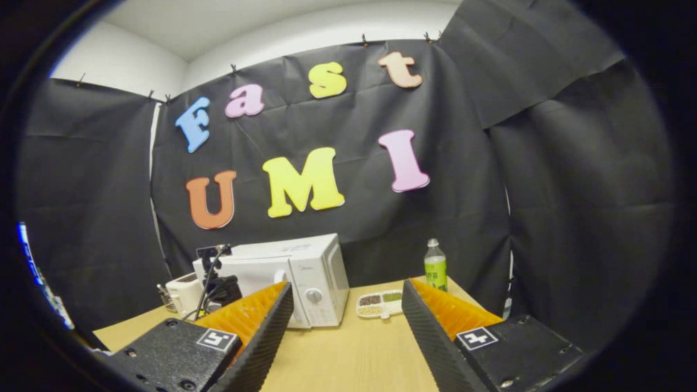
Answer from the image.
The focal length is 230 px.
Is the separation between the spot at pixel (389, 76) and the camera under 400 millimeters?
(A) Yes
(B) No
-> B
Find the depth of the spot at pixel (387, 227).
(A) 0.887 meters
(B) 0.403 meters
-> A
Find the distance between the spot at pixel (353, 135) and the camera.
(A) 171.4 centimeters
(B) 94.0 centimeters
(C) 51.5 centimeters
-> B
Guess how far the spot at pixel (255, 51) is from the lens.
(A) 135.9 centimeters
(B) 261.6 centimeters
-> A
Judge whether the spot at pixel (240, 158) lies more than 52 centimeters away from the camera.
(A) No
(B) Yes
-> B
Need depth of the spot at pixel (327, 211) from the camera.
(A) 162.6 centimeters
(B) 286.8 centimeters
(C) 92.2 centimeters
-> C
